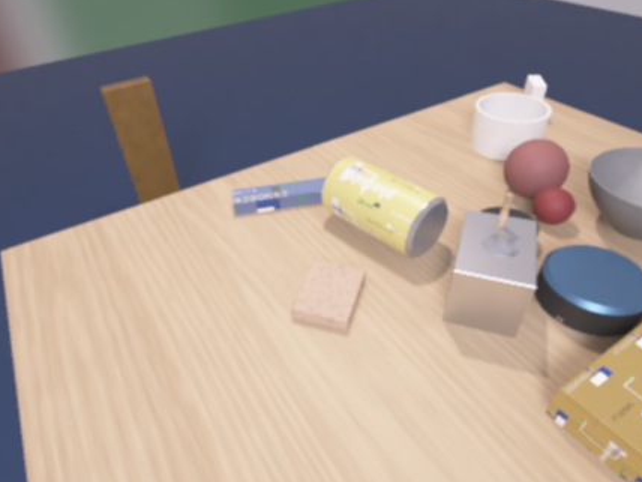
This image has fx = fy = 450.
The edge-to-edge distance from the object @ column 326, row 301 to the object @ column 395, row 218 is 39 millimetres.
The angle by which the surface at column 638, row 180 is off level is 55 degrees.
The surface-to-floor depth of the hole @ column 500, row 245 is 16 millimetres.
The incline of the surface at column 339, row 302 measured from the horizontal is 0 degrees.
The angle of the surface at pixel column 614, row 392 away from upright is 90 degrees.
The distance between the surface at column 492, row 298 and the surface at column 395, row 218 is 116 millimetres.
